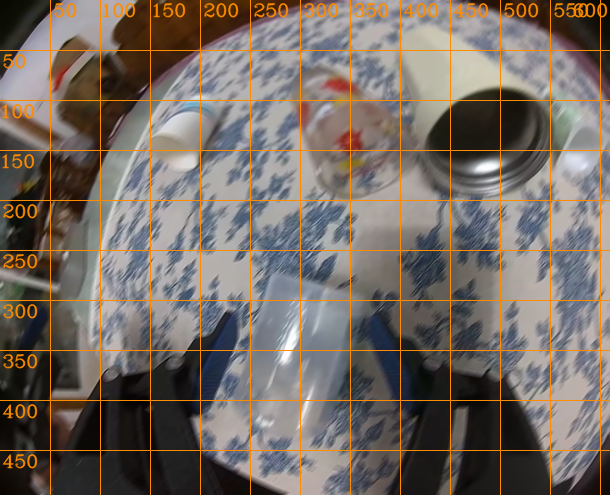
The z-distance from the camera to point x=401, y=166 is 0.15 metres.
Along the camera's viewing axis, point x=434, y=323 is 0.12 metres out.
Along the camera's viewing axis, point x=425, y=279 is 0.13 metres out.
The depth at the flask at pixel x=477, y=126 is 0.11 metres.
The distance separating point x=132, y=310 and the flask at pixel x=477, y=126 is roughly 0.40 metres.
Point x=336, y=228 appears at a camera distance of 0.16 metres.
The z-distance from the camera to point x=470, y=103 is 0.10 metres.
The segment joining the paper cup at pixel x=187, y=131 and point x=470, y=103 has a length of 0.26 metres.
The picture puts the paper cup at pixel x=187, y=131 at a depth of 0.20 metres.
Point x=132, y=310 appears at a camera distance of 0.24 metres.
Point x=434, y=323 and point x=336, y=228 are 0.09 metres apart.
